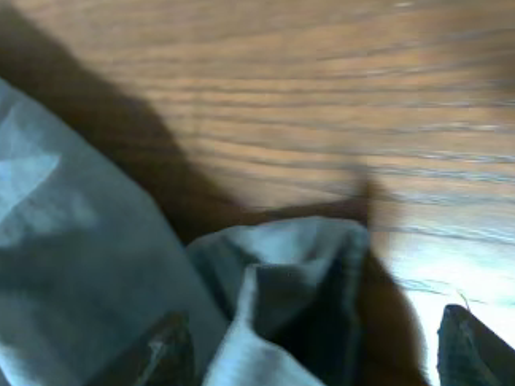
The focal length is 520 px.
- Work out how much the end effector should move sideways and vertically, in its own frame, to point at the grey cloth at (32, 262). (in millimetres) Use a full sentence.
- The gripper should go 102 mm to the left and 40 mm down.
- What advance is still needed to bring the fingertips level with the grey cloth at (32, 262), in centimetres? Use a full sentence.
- The approach depth from the fingertips to the grey cloth at (32, 262) is about 8.1 cm.
